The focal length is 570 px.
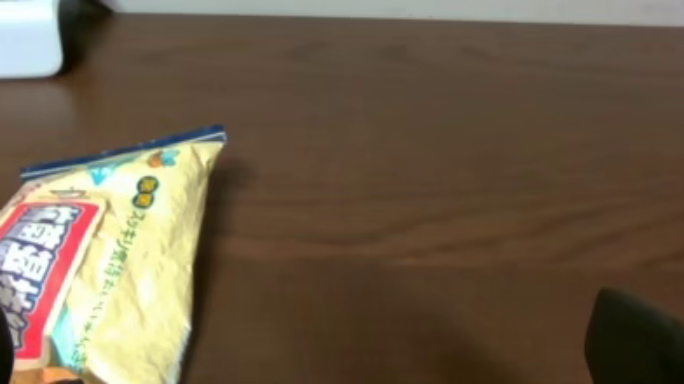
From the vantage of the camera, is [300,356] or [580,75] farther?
[580,75]

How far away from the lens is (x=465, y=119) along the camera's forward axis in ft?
1.431

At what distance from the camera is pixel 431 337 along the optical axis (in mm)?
280

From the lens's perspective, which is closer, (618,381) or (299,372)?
(618,381)

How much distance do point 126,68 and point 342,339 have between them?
319 millimetres

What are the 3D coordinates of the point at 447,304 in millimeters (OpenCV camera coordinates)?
(52, 56, 296)

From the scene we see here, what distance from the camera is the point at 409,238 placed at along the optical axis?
33.1cm

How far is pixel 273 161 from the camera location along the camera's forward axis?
37.9cm

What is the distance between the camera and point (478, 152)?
402 millimetres

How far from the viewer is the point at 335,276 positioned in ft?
0.999

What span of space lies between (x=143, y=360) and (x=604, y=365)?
0.615 ft

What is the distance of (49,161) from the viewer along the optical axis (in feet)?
1.184

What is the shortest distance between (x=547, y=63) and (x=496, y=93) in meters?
0.082

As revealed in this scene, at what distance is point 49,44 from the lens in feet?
1.389

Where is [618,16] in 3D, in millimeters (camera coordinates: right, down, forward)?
(286, -183, 600)

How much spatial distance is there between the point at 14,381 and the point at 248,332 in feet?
0.336

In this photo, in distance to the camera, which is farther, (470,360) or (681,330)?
(470,360)

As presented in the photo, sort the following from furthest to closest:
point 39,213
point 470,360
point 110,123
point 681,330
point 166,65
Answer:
point 166,65 > point 110,123 > point 470,360 > point 39,213 > point 681,330

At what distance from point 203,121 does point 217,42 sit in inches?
5.40

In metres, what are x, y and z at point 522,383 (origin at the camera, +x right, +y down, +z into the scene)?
(0.079, 0.084, 0.266)

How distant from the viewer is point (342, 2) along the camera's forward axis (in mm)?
569

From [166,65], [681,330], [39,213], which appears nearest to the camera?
[681,330]

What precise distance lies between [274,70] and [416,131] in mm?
140
